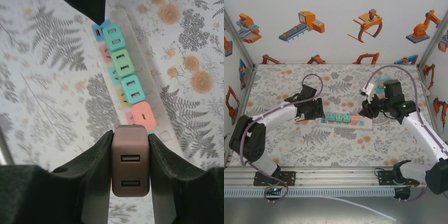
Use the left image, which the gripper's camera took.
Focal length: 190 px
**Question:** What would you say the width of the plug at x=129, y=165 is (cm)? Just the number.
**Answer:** 2.5

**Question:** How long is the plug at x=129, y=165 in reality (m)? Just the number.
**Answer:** 0.051

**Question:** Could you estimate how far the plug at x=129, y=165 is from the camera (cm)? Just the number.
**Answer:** 12.2

